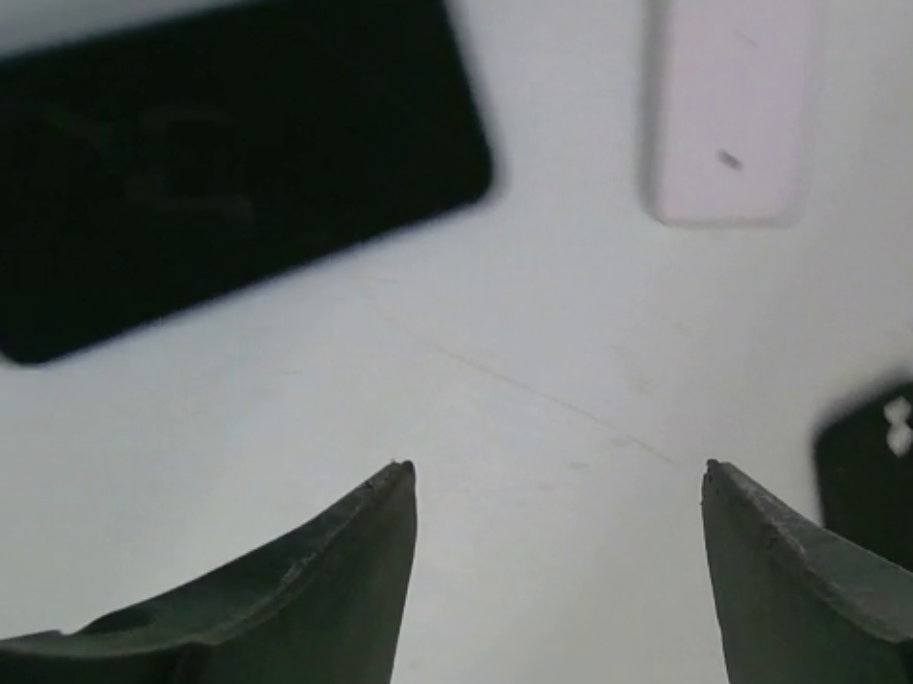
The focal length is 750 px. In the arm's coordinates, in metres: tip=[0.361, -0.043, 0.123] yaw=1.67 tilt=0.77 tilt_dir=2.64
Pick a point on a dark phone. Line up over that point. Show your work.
Dark phone: pixel (145, 171)
Spot straight below the gripper: (393, 365)
Offset right in the image ≈ -0.063 m
Offset up in the image ≈ 0.061 m
Image right, in the arm's axes = (cos(yaw), sin(yaw)) = (cos(1.67), sin(1.67)) = (-0.099, 0.995)
Image up, in the arm's axes = (-sin(yaw), cos(yaw)) = (-0.995, -0.099)
Move = offset right × image right + offset up × image up = -0.063 × (-0.099, 0.995) + 0.061 × (-0.995, -0.099) = (-0.054, -0.069) m
Target = tip + move = (0.361, -0.043) + (-0.054, -0.069) = (0.307, -0.112) m
Distance to move = √((-0.054)² + (-0.069)²) = 0.088 m
Lined up before the move (within 0.02 m)? 0.088 ≥ 0.02, so no
